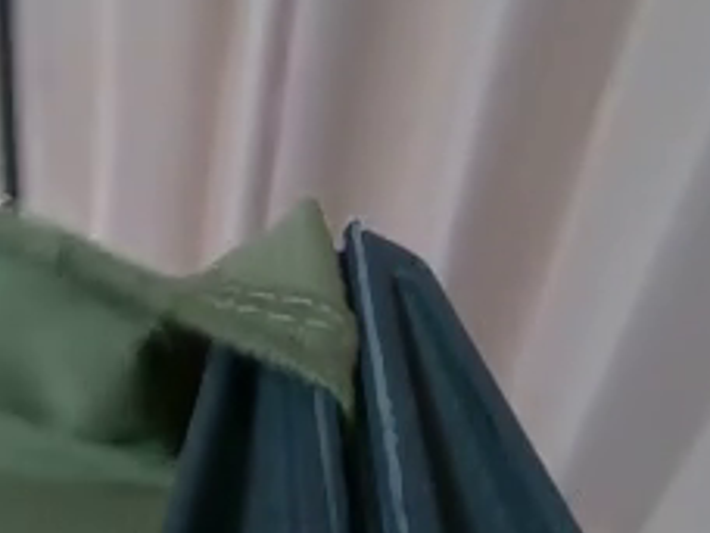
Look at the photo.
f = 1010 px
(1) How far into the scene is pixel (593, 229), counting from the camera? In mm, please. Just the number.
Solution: 925
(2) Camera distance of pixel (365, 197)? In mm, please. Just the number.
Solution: 1027
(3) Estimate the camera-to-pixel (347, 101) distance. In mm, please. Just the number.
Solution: 962
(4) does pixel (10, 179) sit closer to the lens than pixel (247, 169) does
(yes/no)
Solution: No
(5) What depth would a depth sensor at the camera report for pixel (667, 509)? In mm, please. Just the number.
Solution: 1061
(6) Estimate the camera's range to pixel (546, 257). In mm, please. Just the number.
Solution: 958
